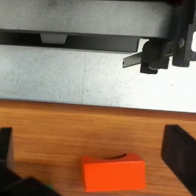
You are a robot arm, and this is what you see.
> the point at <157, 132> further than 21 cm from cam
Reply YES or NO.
YES
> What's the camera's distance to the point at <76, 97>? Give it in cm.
Depth: 111.1 cm.
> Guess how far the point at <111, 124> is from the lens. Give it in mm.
Estimated at 321 mm.
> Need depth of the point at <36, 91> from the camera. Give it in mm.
Close to 1088 mm.
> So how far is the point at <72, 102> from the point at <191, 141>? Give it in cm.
Around 97.4 cm.
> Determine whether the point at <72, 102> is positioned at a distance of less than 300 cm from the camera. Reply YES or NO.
YES
